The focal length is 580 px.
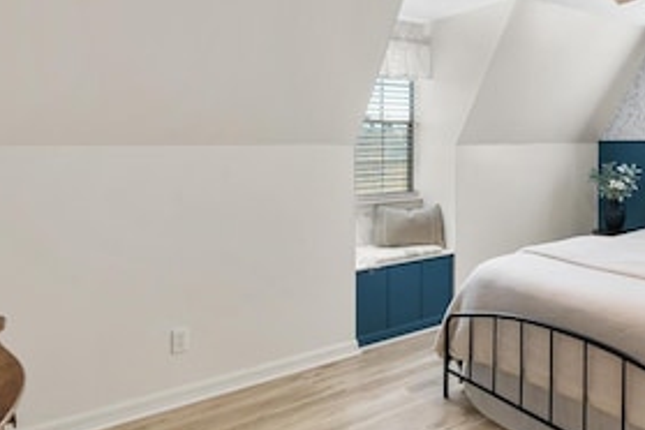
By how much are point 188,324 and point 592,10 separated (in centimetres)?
319

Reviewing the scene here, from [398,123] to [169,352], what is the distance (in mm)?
2230

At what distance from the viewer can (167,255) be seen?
3.32 meters

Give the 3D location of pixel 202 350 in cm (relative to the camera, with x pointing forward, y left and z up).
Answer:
(344, 57, -70)

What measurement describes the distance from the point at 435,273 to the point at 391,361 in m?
0.79

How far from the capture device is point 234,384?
3.50 metres

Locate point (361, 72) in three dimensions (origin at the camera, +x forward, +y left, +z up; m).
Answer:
(3.37, -0.25, 0.83)

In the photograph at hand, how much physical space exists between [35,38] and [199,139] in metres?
0.86

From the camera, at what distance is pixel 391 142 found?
449 cm

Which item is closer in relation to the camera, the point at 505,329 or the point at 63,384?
the point at 505,329

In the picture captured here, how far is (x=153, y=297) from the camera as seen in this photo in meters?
3.31

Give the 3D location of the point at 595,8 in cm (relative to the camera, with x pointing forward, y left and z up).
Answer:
(352, -185, 141)

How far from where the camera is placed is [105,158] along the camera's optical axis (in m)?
3.16

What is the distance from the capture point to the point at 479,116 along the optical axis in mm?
4065

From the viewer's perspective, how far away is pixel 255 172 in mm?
3480

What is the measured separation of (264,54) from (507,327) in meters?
1.82

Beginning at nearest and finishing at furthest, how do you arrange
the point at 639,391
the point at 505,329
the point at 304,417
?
the point at 639,391
the point at 505,329
the point at 304,417

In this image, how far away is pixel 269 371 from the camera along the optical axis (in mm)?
3593

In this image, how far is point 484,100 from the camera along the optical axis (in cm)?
396

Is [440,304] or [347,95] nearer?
[347,95]

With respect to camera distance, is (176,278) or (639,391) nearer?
(639,391)

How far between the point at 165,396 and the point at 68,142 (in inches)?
52.8

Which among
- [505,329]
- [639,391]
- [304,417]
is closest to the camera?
[639,391]
